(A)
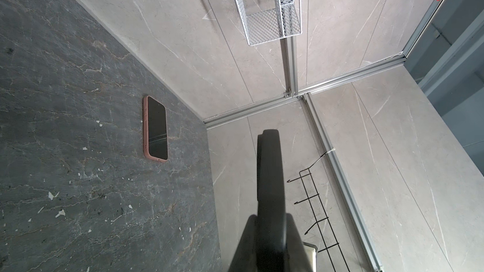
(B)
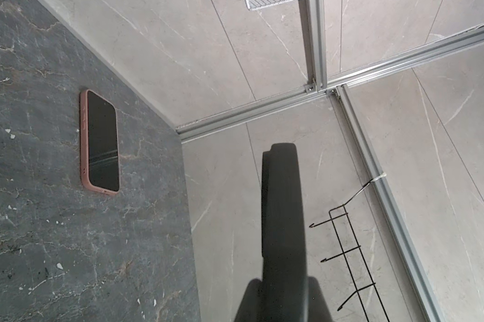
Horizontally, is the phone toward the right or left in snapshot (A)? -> left
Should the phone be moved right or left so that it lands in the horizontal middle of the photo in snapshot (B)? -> right
